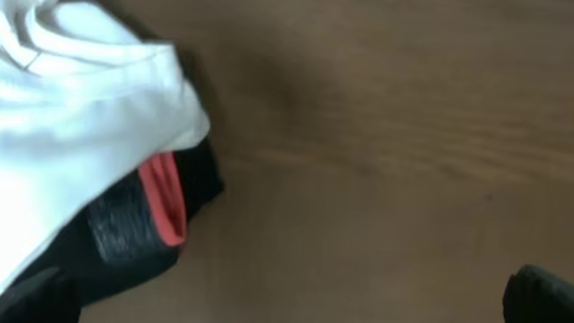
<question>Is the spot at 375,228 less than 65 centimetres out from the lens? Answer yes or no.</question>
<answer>yes</answer>
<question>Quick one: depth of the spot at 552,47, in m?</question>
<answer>~0.497 metres</answer>
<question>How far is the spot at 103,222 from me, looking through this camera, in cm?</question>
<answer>~27.3 centimetres</answer>
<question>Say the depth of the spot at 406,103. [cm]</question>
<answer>~44.9 centimetres</answer>
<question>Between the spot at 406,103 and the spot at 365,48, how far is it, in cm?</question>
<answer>~7.1 centimetres</answer>
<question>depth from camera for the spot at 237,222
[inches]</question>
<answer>~15.4 inches</answer>
